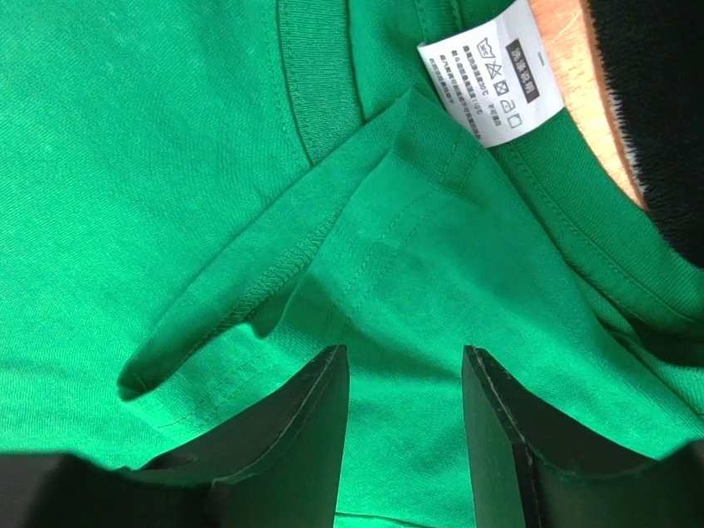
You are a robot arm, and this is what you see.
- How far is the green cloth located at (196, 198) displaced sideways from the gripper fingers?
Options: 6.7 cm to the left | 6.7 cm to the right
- 6.7 cm to the left
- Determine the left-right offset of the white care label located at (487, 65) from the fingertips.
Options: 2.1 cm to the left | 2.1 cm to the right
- 2.1 cm to the right
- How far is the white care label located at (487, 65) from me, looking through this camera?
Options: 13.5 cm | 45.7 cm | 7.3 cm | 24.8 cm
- 13.5 cm
